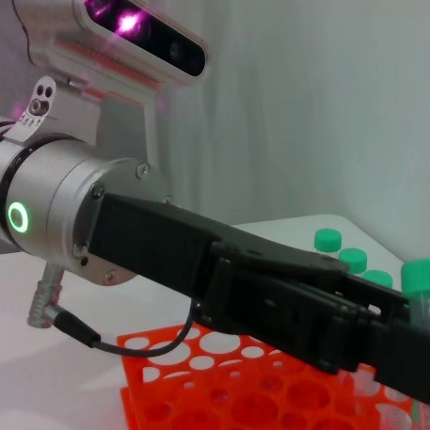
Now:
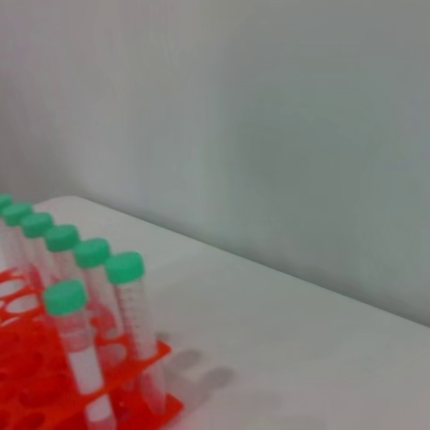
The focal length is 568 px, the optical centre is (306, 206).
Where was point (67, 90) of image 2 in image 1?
[377, 115]
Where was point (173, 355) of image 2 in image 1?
out of view
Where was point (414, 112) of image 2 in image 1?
out of view
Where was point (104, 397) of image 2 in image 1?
out of view
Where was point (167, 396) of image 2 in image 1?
out of view
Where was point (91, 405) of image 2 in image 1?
out of view
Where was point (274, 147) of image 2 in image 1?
out of view
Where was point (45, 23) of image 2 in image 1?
[382, 48]
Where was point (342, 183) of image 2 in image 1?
out of view
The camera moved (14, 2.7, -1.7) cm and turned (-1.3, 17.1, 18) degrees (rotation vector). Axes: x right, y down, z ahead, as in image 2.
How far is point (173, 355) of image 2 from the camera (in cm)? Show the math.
Match in image 1: out of view, so can't triangulate
Depth ≈ 50.5 cm
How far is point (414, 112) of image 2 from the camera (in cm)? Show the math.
Match in image 1: out of view, so can't triangulate
Depth ≈ 44.9 cm
